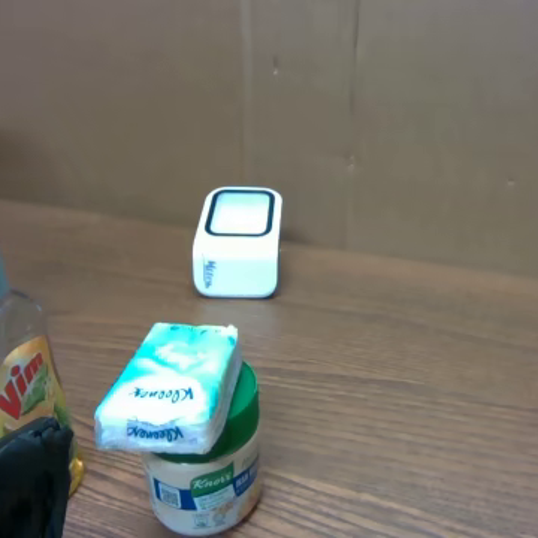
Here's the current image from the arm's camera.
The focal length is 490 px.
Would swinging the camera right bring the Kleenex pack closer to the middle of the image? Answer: no
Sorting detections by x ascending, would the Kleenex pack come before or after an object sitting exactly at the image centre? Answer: before
